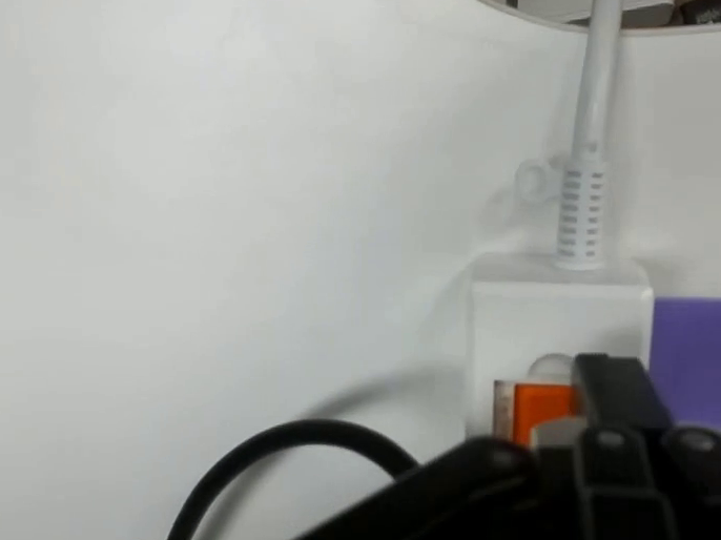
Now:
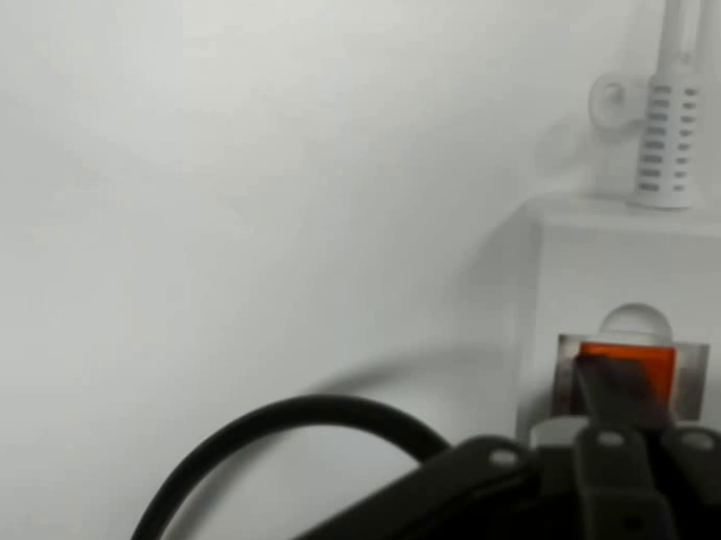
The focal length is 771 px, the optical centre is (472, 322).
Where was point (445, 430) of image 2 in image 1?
[413, 449]
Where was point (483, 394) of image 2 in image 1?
[441, 420]
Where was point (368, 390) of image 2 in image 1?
[348, 414]
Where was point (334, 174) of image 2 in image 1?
[314, 240]
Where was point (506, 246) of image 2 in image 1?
[458, 295]
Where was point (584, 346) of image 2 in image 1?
[518, 386]
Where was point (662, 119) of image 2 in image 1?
[574, 198]
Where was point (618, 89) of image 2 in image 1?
[538, 172]
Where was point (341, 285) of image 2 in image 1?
[323, 330]
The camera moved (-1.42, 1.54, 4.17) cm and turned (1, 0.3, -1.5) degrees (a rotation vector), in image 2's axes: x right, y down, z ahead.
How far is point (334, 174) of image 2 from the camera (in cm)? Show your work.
Same point in image 1: (314, 240)
Lens distortion: small
Without the rotation = (314, 240) rotated by (-1, -0.3, 1.5) degrees = (312, 249)
Disparity in y = 249 − 174 = 75 px
Pixels from centre = 249 − 322 = -73 px
Depth = (focal length × move down − pixels from centre × move ahead) ÷ disparity = (771 × 1.54 − (-73) × 4.17) ÷ 75 = (1187.34 − (-304.41)) ÷ 75 = 1491.75 ÷ 75 = 19.9 cm
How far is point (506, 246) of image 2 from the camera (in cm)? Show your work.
Same point in image 1: (458, 295)
Lens distortion: small
Without the rotation = (458, 295) rotated by (-1, -0.3, 1.5) degrees = (455, 308)
Disparity in y = 308 − 246 = 62 px
Pixels from centre = 308 − 322 = -14 px
Depth = (focal length × move down − pixels from centre × move ahead) ÷ disparity = (771 × 1.54 − (-14) × 4.17) ÷ 62 = (1187.34 − (-58.38)) ÷ 62 = 1245.72 ÷ 62 = 20.1 cm
